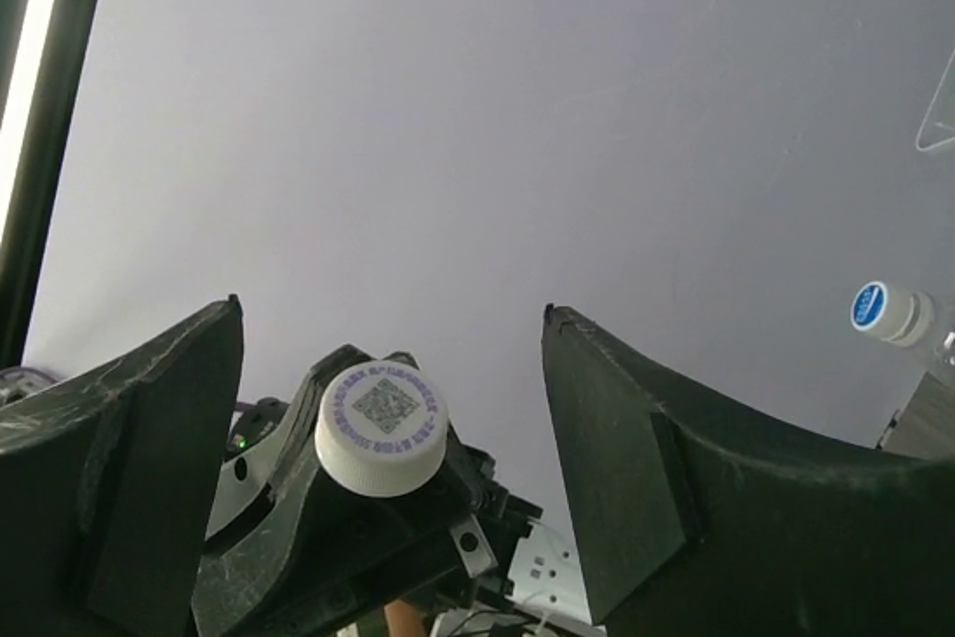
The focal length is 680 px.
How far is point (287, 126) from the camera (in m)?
0.752
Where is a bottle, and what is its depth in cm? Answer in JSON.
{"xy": [907, 319], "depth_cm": 35.8}
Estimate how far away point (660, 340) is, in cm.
72.5
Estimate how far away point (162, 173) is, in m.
0.786
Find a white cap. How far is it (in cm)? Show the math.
Position in the image: (381, 435)
Edges: (381, 362), (381, 496)
Span in the image = 496 - 362 = 134 px
Actual span ≈ 2.9 cm
Distance = focal length * actual span / span in the image = 680 * 2.9 / 134 = 14.7 cm
